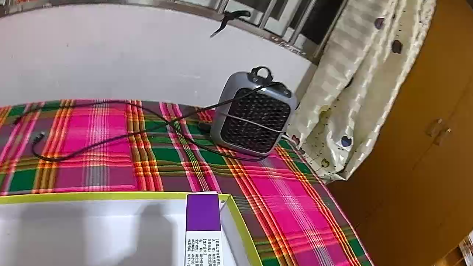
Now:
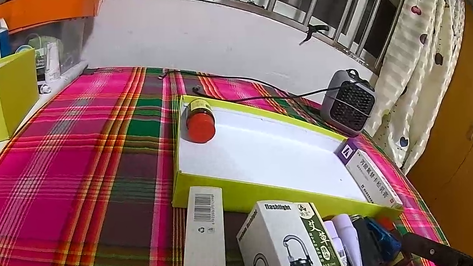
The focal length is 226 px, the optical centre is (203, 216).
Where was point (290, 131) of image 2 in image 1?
[115, 204]
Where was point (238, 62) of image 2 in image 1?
[132, 69]
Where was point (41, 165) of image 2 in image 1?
out of view
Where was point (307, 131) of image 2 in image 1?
[141, 199]
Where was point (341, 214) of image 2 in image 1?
out of view
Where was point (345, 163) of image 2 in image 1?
hidden
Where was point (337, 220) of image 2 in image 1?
out of view
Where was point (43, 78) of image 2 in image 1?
out of view
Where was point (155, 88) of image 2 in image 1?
out of view
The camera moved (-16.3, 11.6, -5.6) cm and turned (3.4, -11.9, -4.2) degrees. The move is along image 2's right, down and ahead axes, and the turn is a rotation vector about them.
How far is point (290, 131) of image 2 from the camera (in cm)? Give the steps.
In image 1: (115, 204)
Lens distortion: too large to triangulate
Depth ≈ 28.5 cm
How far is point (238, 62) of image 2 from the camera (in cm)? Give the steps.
In image 1: (132, 69)
Lens distortion: too large to triangulate
Depth ≈ 57.9 cm
